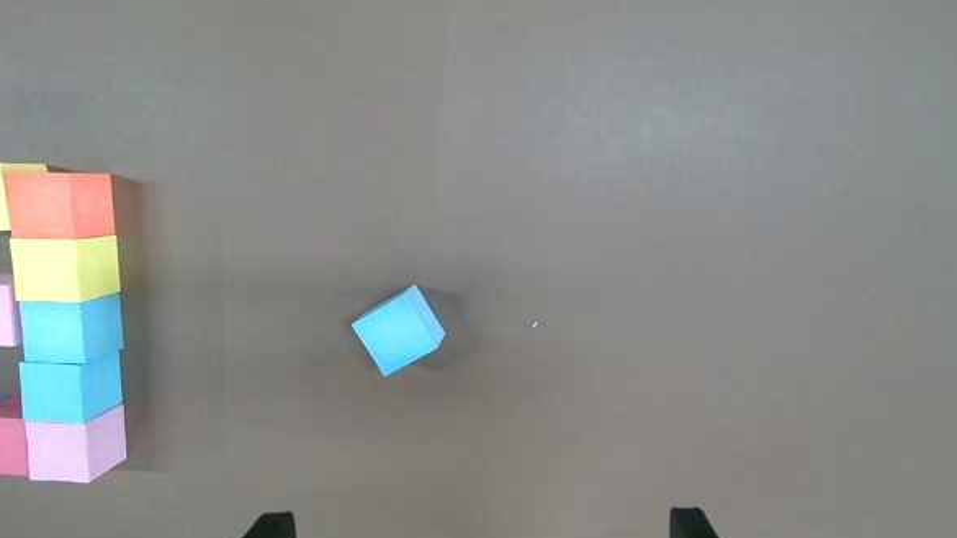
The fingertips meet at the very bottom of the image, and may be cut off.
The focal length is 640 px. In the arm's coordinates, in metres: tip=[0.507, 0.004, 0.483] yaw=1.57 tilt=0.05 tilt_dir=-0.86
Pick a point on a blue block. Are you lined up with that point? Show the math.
Blue block: at (399, 332)
Going straight down, the gripper lands at: (528, 277)
Error right in the image ≈ -0.120 m
Error up in the image ≈ -0.043 m
Image right, in the arm's axes = (cos(yaw), sin(yaw)) = (cos(1.57), sin(1.57)) = (0.001, 1.000)
Image up, in the arm's axes = (-sin(yaw), cos(yaw)) = (-1.000, 0.001)
Move = error right · image right + error up · image up = -0.120 · (0.001, 1.000) + (-0.043) · (-1.000, 0.001) = (0.043, -0.120) m
Target = tip + move = (0.507, 0.004) + (0.043, -0.120) = (0.550, -0.116) m
Length of the move = √(0.043² + (-0.120)²) = 0.127 m
Lined up (within 0.02 m)? 0.127 ≥ 0.02, so no
